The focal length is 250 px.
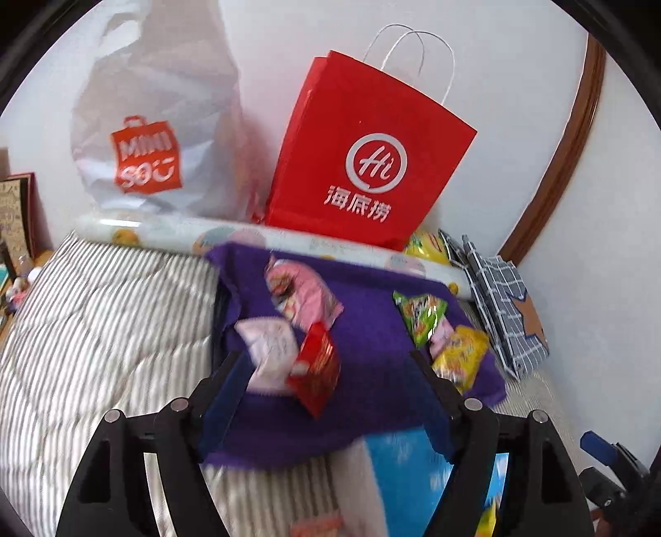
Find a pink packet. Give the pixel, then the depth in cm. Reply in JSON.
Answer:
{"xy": [305, 293], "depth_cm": 22.7}

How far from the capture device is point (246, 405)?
171 mm

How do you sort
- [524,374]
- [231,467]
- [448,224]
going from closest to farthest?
[231,467] < [524,374] < [448,224]

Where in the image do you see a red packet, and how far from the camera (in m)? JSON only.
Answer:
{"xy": [317, 371], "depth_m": 0.181}

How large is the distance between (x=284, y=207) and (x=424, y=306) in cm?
22.0

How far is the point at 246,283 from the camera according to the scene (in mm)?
262

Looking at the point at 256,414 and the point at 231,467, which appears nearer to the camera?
the point at 231,467

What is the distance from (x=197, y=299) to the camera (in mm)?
235

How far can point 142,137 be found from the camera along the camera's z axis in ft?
0.583

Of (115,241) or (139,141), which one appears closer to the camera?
(139,141)

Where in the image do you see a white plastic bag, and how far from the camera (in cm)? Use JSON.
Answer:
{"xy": [164, 123], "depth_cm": 17.1}

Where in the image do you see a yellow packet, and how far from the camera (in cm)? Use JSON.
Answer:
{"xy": [461, 360], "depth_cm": 22.9}

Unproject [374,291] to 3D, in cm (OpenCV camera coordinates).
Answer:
(6.4, 0.5, 33.7)

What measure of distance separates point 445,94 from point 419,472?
54.4 cm

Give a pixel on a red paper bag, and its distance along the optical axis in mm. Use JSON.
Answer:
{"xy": [363, 158], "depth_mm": 290}

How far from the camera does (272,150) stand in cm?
36.6

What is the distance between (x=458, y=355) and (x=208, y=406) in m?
0.242

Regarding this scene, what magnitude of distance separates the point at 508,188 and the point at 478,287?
12.82 inches

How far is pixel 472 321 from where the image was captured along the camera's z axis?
411 mm

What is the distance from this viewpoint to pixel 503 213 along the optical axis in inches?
21.72

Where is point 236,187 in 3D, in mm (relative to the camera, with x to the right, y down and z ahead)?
(-110, -123, 284)

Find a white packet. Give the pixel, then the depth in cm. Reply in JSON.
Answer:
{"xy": [268, 343], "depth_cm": 20.0}

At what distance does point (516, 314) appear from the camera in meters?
0.442
